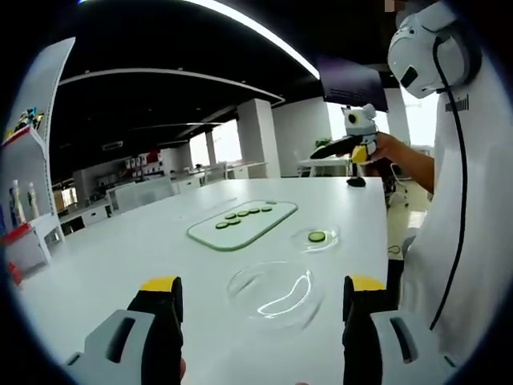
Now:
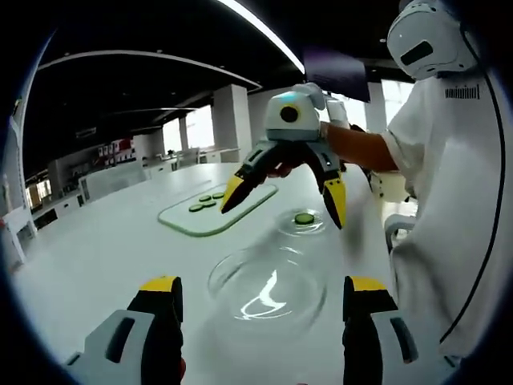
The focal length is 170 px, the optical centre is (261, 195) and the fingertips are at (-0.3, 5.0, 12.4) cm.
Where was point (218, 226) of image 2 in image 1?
[241, 242]
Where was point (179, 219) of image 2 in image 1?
[207, 235]
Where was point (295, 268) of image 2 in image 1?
[305, 280]
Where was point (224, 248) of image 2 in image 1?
[245, 261]
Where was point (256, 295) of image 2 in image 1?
[268, 302]
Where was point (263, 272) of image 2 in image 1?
[277, 283]
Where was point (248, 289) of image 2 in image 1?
[262, 296]
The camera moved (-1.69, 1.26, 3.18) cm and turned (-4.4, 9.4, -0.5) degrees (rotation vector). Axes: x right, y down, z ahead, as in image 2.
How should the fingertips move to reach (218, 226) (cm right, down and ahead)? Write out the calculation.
In image 1: (241, 242)
Lens distortion: small
With the camera's turn undone = (241, 242) rotated by (4.4, -9.4, 0.5) degrees = (212, 229)
Parallax in x = 212 - 218 = -6 px, too small to triangulate
Estimated depth: about 27.6 cm
Right of the camera: about -7.3 cm
Down from the camera: about 5.2 cm
From the fingertips = (right, down, depth) - fingertips = (-7.3, 5.2, 27.6) - (-0.3, 5.0, 12.4) = (-7.0, 0.2, 15.2) cm
Would the fingertips close on that exact spot? no
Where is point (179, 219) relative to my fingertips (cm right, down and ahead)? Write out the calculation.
In image 1: (207, 235)
Lens distortion: small
With the camera's turn undone = (207, 235) rotated by (4.4, -9.4, 0.5) degrees = (175, 223)
Parallax in x = 175 - 179 = -4 px, too small to triangulate
Estimated depth: about 31.2 cm
Right of the camera: about -16.5 cm
Down from the camera: about 4.8 cm
From the fingertips = (right, down, depth) - fingertips = (-16.5, 4.8, 31.2) - (-0.3, 5.0, 12.4) = (-16.2, -0.2, 18.8) cm
Would the fingertips close on that exact spot? no
